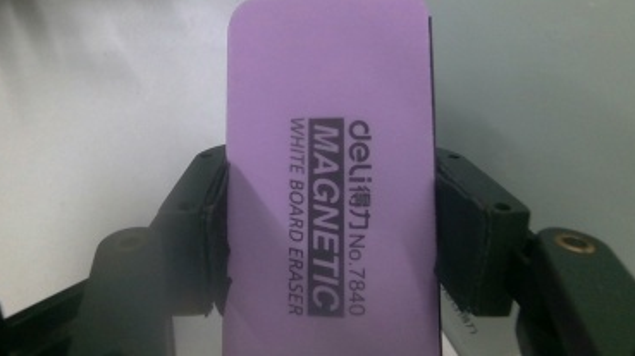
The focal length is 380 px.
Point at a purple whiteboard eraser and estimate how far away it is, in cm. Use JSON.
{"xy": [334, 291], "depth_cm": 7.4}
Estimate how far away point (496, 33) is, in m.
0.12
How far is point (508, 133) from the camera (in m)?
0.12
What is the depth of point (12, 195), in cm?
19.6
